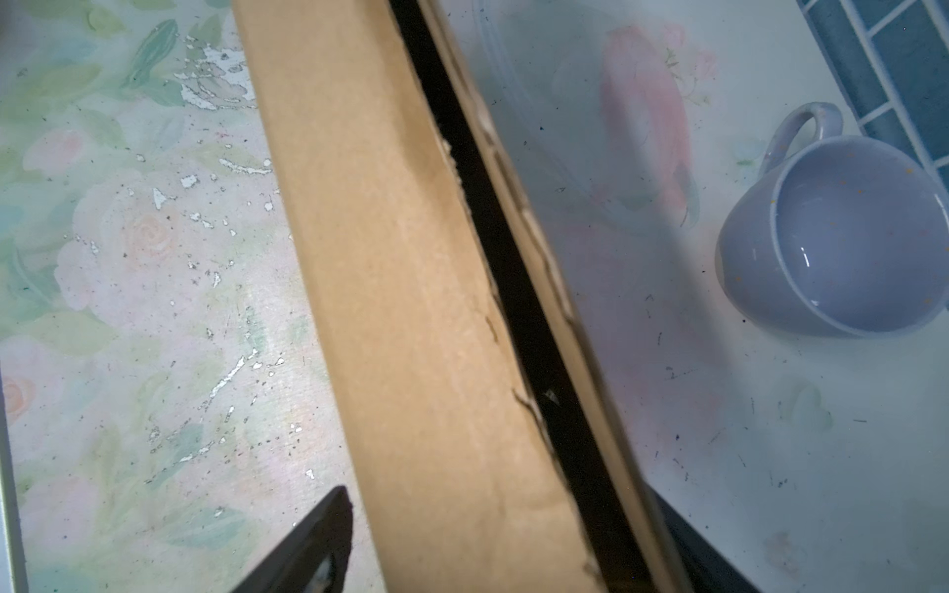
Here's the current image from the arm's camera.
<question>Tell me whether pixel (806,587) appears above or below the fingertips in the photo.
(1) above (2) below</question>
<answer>(2) below</answer>
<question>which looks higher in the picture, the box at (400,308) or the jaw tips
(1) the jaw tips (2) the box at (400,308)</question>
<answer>(2) the box at (400,308)</answer>
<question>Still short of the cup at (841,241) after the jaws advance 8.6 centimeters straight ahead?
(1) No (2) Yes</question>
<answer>(2) Yes</answer>
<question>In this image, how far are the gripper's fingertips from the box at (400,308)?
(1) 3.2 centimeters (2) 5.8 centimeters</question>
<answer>(2) 5.8 centimeters</answer>
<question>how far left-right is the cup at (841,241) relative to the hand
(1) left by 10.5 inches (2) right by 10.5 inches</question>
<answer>(2) right by 10.5 inches</answer>
